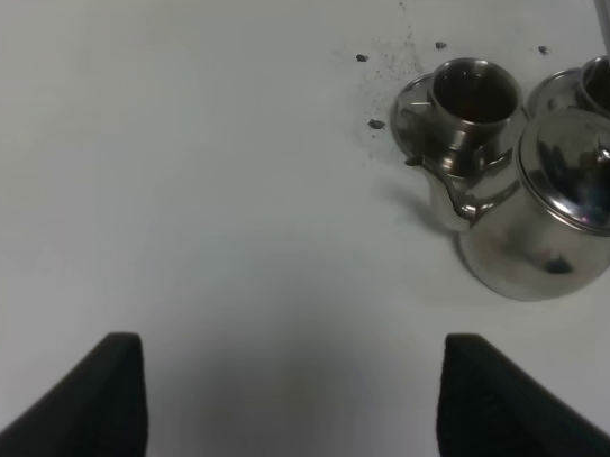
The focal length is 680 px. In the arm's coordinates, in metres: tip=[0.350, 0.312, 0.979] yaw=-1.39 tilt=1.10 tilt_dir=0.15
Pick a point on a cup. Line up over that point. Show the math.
Cup: pixel (471, 99)
Where the gripper would land: below the picture
Gap right in the picture ≈ 0.136 m
Gap up in the picture ≈ 0.275 m
Picture right, in the arm's axes = (cos(yaw), sin(yaw)) = (cos(-1.39), sin(-1.39)) = (0.180, -0.984)
Picture up, in the arm's axes = (-sin(yaw), cos(yaw)) = (0.984, 0.180)
Move = gap right × picture right + gap up × picture up = 0.136 × (0.180, -0.984) + 0.275 × (0.984, 0.180) = (0.295, -0.084) m
Goal = tip + move = (0.350, 0.312) + (0.295, -0.084) = (0.645, 0.228) m
Length of the move = √(0.295² + (-0.084)²) = 0.307 m
Lined up to begin with (within 0.02 m)? 0.307 ≥ 0.02, so no
